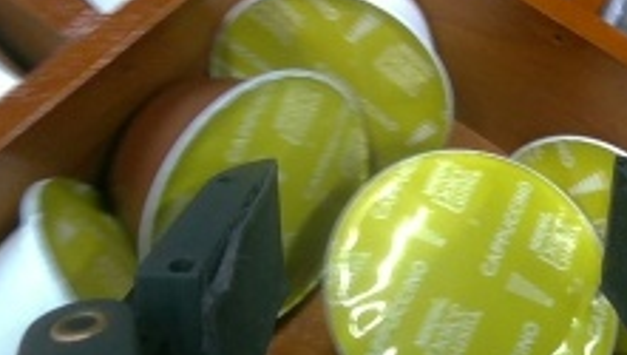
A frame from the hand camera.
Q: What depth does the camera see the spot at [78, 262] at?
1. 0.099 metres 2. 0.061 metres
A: 1.
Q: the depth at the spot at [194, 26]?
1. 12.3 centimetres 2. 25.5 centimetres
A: 1.
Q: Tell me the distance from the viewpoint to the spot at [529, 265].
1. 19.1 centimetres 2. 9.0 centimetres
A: 2.
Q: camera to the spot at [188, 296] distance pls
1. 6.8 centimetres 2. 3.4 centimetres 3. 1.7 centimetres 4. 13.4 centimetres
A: 1.
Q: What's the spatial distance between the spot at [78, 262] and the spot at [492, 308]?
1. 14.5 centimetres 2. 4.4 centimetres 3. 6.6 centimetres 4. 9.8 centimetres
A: 3.
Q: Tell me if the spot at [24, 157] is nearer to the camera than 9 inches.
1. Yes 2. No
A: 1.
